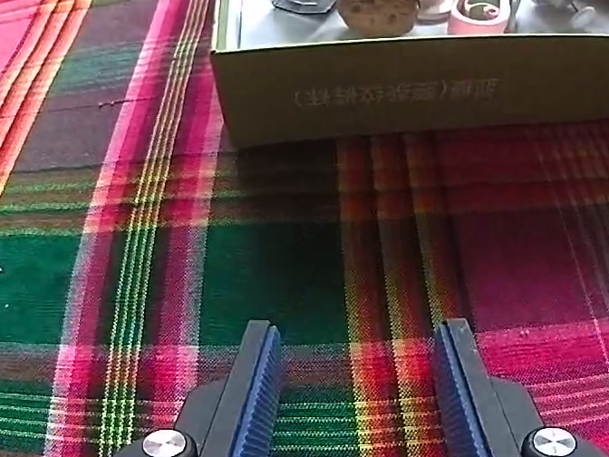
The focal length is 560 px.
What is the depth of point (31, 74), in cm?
19.9
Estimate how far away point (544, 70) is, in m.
0.156
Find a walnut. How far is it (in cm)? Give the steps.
Pixel: (378, 2)
Endpoints: (336, 1), (418, 1)
Apparent size = 418 - 336 = 82 px
True size ≈ 2.9 cm
Distance from the camera = focal length × true size / apparent size = 560 × 2.9 / 82 = 19.8 cm
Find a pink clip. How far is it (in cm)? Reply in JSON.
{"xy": [478, 14], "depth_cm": 19.5}
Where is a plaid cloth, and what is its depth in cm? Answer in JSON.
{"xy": [25, 238], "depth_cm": 14.8}
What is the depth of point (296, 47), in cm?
14.1
